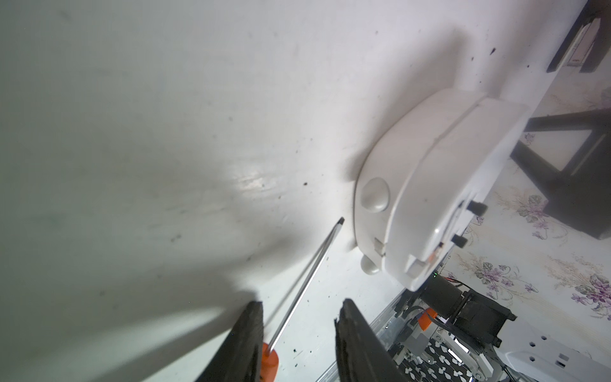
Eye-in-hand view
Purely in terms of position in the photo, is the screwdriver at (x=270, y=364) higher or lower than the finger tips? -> lower
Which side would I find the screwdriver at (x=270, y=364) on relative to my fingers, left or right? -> left
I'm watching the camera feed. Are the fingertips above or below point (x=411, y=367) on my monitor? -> above
